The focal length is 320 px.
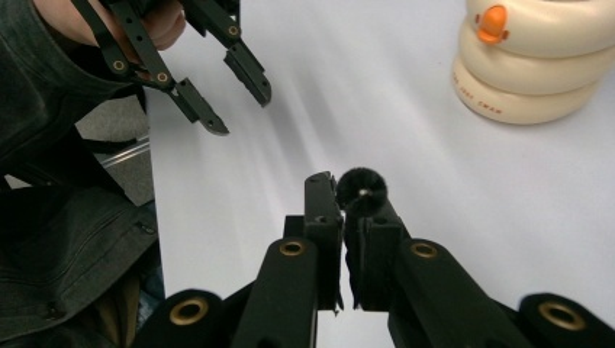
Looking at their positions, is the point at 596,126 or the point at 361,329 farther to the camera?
the point at 596,126

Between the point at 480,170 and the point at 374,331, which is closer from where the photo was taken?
the point at 374,331

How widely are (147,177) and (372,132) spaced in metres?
0.95

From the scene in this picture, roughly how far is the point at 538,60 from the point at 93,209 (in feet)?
1.45

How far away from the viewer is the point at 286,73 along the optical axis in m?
0.34

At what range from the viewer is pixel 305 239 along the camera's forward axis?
2.96 inches

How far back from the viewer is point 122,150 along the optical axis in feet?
3.62

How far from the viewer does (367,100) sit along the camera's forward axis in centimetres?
29.8

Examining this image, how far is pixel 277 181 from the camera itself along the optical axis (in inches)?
10.89

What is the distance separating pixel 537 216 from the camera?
0.696 ft

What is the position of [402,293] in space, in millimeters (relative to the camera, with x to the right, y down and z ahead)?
(21, 26, 69)

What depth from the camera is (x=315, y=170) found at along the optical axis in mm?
274

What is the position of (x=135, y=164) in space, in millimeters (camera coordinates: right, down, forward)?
(-586, -32, 1073)

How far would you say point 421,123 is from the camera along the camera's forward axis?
0.889 feet

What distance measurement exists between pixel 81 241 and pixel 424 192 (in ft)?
1.15

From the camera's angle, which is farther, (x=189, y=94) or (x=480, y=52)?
(x=480, y=52)

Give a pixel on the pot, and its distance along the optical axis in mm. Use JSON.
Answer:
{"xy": [537, 65], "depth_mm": 197}

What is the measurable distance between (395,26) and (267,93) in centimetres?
21.1
